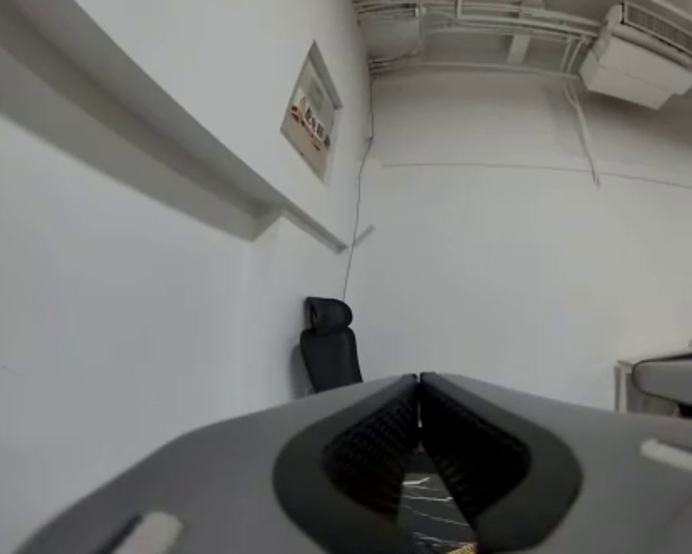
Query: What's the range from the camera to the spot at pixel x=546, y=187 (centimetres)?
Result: Approximately 123.5cm.
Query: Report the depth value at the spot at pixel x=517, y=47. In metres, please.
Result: The depth is 1.156m.
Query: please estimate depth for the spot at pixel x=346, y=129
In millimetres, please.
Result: 1308mm, roughly.
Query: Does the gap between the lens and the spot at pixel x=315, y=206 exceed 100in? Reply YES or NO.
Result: NO
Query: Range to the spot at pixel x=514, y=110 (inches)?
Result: The camera is 52.8in from the spot at pixel x=514, y=110.
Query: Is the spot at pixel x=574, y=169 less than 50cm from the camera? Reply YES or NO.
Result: NO
